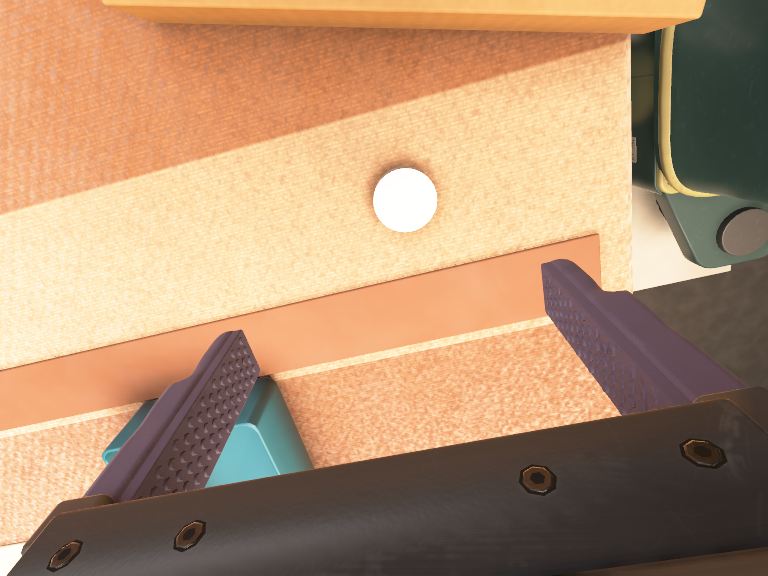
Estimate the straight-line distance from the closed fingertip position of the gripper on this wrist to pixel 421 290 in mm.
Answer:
167

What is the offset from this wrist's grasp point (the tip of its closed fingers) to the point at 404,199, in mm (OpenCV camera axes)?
(11, -73, 129)

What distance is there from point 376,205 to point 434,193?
0.04m

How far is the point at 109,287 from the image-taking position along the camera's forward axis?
12.68 inches

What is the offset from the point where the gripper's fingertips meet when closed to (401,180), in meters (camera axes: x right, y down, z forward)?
(0.009, -0.085, 0.124)

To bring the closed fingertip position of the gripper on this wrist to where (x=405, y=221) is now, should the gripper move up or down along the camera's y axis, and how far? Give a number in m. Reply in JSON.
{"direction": "up", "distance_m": 0.059}

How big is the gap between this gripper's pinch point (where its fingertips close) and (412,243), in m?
0.16

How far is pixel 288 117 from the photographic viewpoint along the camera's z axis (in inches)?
10.62

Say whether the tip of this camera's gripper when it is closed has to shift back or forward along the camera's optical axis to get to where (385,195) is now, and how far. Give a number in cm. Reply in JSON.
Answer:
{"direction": "forward", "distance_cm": 12.8}

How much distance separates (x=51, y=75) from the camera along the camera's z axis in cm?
26.1

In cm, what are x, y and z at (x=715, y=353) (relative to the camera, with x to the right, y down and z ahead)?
(101.8, 20.1, 125.1)

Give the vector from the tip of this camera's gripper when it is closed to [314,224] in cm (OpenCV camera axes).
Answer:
(-5.4, -5.9, 14.7)

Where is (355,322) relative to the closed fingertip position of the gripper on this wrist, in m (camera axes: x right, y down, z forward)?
(-0.026, 0.016, 0.177)

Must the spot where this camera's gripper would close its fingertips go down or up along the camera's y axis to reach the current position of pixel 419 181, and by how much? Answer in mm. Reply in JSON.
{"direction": "up", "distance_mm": 84}

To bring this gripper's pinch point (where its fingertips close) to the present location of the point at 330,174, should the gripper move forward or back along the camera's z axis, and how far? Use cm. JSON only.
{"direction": "forward", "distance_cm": 13.2}

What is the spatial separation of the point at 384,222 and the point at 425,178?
0.04 metres

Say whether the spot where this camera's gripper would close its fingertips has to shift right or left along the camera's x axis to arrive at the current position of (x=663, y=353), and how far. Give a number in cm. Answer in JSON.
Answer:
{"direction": "right", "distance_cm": 5.7}

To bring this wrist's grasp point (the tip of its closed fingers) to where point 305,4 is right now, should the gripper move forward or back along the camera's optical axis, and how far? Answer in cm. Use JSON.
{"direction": "forward", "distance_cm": 5.0}

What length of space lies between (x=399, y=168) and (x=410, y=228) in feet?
0.14

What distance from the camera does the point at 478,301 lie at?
1.050 ft
